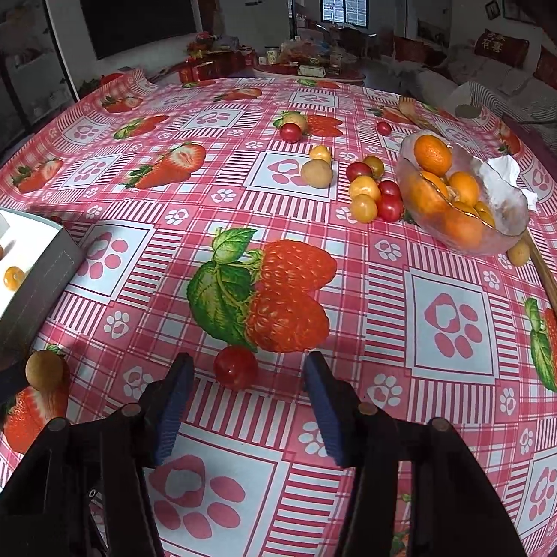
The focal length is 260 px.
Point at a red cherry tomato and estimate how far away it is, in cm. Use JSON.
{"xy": [234, 364], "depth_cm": 11.3}
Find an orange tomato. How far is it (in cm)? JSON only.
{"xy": [362, 184], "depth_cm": 16.9}
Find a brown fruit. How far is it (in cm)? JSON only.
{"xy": [317, 172], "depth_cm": 18.2}
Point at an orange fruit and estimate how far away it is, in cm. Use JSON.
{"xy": [431, 153], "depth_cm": 14.9}
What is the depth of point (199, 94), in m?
0.39
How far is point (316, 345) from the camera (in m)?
0.13
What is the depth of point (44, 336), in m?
0.15
